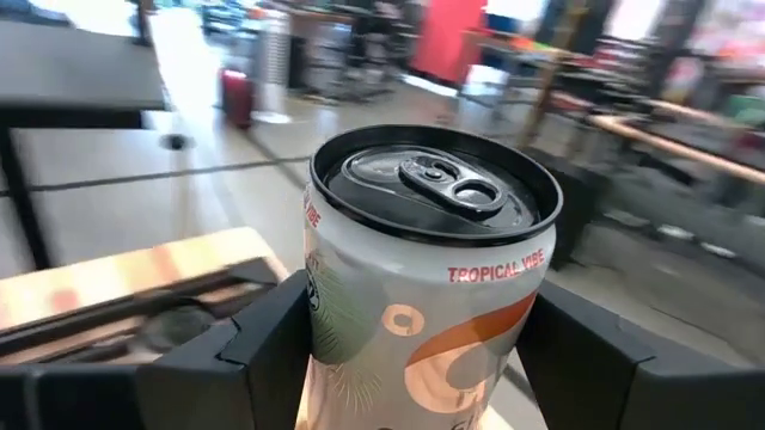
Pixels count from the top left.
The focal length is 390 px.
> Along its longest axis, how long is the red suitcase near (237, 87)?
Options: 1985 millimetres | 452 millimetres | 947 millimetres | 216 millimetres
452 millimetres
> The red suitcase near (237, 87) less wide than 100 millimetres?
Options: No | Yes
No
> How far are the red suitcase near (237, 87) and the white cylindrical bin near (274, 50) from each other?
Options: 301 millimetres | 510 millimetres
510 millimetres
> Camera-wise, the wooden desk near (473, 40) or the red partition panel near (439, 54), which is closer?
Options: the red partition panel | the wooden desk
the wooden desk
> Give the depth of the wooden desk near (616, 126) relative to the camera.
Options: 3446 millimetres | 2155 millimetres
2155 millimetres
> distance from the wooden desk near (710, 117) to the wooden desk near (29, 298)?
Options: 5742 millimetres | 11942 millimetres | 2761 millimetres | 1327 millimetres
2761 millimetres
